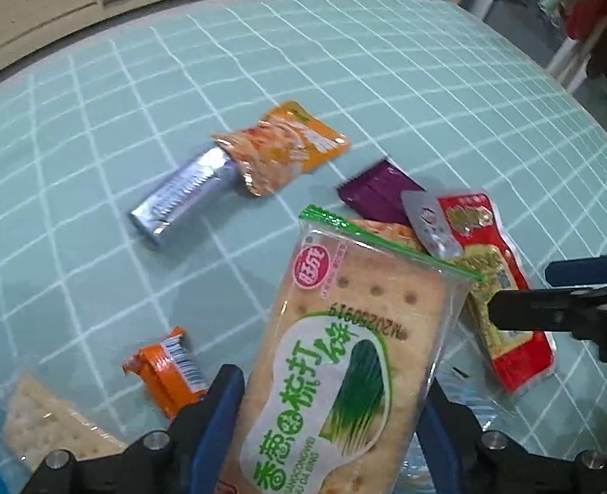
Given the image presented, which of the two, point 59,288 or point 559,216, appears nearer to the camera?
point 59,288

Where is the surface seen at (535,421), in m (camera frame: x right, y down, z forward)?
(0.141, 0.104, 0.164)

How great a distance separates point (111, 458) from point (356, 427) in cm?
6.9

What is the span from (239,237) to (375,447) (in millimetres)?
134

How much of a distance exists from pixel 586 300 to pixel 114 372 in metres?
0.209

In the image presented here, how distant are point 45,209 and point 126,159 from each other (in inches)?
2.50

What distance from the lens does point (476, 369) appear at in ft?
0.582

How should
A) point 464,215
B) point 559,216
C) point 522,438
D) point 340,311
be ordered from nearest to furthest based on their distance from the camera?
point 340,311, point 522,438, point 464,215, point 559,216

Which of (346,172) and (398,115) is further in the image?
(398,115)

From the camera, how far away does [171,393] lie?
0.134m

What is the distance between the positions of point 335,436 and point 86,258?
161mm

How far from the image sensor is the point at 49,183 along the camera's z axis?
19.2cm

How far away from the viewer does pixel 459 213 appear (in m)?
0.225

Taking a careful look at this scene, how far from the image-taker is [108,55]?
0.269 meters

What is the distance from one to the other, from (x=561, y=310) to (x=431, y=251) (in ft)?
0.311

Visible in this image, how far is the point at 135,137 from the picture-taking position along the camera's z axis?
22.1 centimetres

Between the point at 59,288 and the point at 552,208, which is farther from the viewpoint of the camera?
the point at 552,208

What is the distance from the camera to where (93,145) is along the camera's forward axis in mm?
212

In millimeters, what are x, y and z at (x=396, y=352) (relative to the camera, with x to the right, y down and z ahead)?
(27, 31, 100)

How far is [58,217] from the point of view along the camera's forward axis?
182 mm

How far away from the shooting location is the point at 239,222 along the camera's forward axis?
0.199 metres

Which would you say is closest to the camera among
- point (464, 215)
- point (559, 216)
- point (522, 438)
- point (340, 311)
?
point (340, 311)

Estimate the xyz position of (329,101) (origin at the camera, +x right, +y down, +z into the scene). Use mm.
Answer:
(19, -117, 269)
